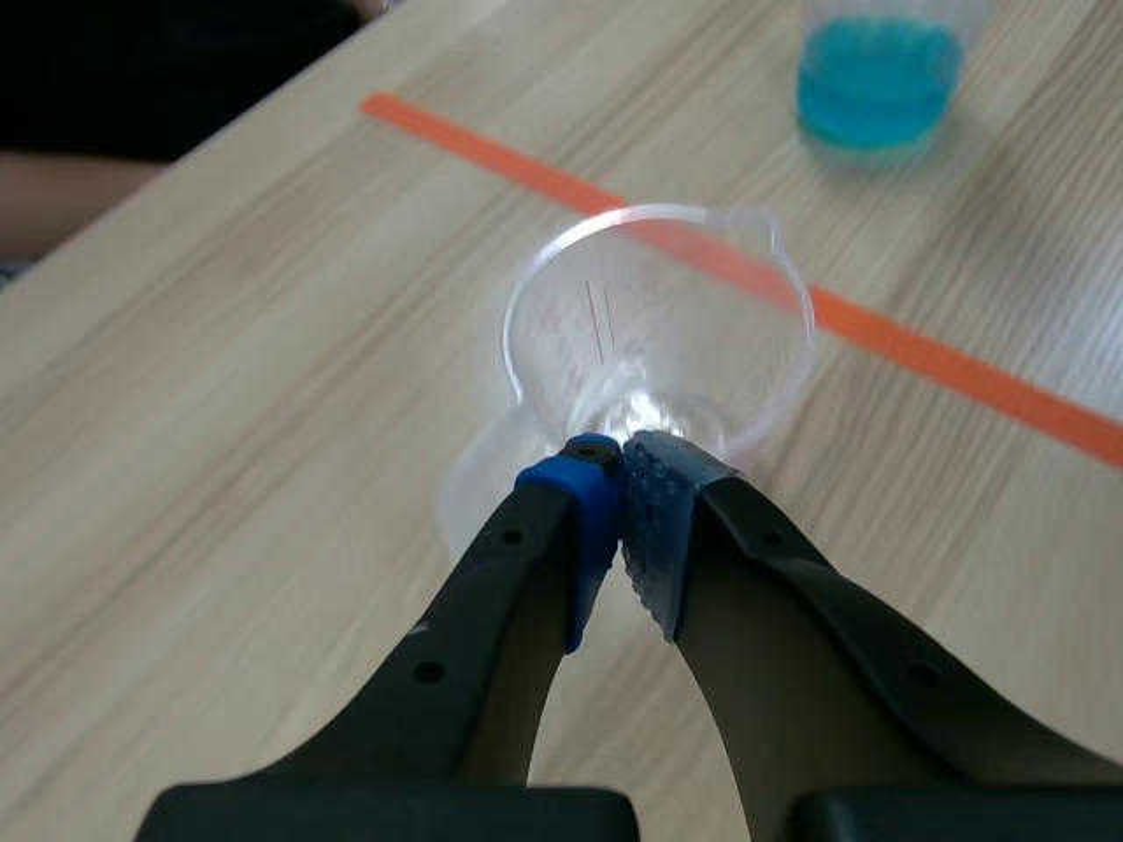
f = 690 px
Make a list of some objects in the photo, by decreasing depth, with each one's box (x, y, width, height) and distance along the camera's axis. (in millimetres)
cup with blue liquid: [797, 0, 194, 149], 320 mm
clear plastic measuring cup: [502, 205, 312, 251], 314 mm
orange tape strip: [361, 93, 762, 375], 266 mm

